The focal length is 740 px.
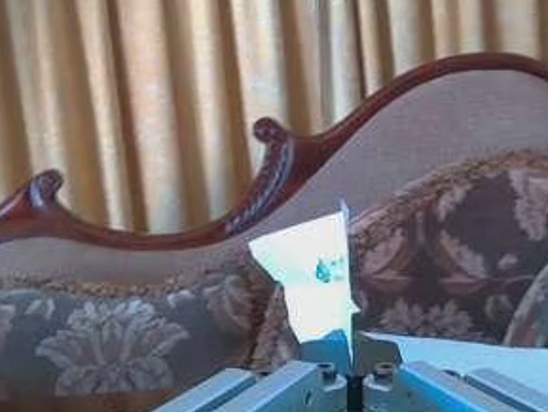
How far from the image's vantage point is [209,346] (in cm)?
161.2

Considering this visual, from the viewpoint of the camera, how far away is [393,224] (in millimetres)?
1561

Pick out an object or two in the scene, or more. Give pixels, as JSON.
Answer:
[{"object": "small white paper scrap", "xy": [310, 276]}]

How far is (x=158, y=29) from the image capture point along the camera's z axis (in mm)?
2298

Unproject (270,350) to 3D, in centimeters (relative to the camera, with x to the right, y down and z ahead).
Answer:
(-0.6, 30.0, 156.6)

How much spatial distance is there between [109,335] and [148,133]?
0.901 metres

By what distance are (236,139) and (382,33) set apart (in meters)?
0.568

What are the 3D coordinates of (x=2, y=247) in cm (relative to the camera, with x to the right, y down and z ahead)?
(-66.4, 10.1, 185.9)

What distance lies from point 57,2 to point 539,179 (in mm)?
1572

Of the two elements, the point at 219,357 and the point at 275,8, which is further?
the point at 275,8

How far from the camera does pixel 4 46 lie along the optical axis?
93.13 inches

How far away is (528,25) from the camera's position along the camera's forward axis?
227.4cm

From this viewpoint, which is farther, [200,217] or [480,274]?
[200,217]

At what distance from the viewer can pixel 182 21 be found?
7.541ft

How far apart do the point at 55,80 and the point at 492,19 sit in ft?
4.541

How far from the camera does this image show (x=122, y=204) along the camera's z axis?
2411 mm

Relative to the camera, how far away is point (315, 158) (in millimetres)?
1830

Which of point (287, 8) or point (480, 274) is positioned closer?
point (480, 274)
